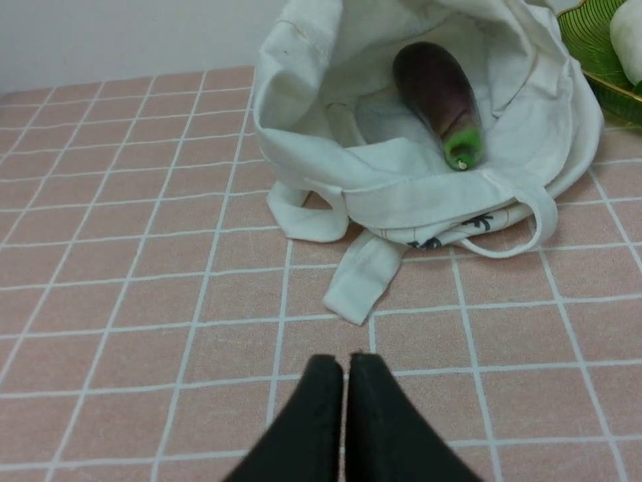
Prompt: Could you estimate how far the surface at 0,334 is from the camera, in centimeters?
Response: 32.7 cm

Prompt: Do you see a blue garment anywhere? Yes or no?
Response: No

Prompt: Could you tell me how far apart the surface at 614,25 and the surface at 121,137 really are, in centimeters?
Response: 38.7 cm

